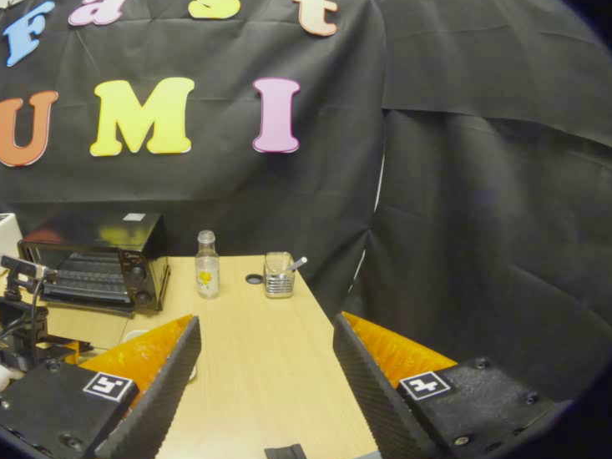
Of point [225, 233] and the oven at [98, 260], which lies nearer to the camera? The oven at [98, 260].
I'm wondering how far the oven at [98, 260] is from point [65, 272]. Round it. About 11 centimetres apart.
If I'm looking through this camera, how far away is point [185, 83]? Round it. Estimated at 68 centimetres.
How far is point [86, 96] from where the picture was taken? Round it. It's 55 centimetres away.
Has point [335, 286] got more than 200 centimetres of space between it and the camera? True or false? false
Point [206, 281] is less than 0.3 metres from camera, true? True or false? false
